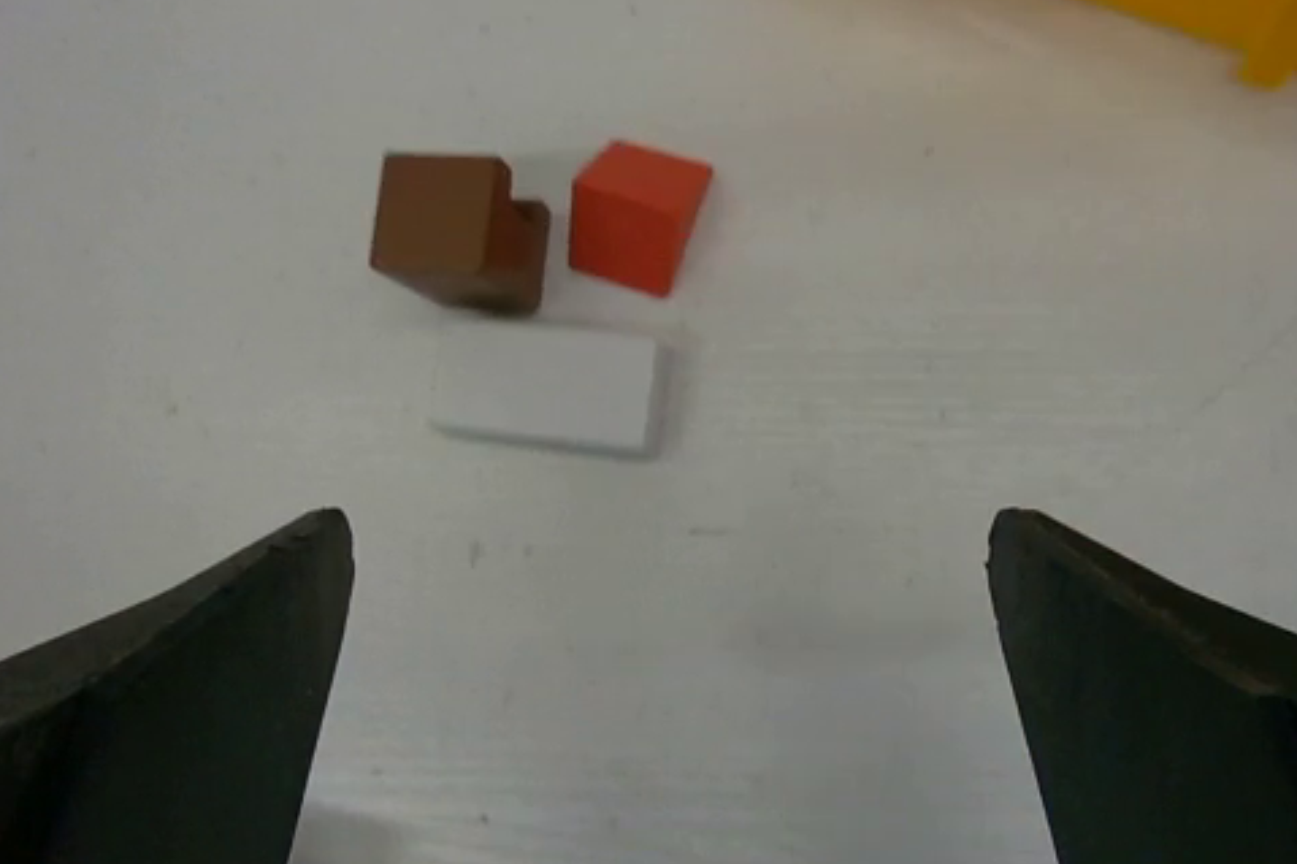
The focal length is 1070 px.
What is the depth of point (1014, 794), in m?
0.25
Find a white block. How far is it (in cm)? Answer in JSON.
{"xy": [540, 385], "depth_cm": 27.5}
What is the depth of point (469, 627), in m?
0.28
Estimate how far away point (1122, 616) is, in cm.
10.6
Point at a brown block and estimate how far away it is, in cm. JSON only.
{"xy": [456, 239], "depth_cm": 24.9}
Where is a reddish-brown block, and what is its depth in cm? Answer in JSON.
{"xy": [637, 196], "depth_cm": 27.1}
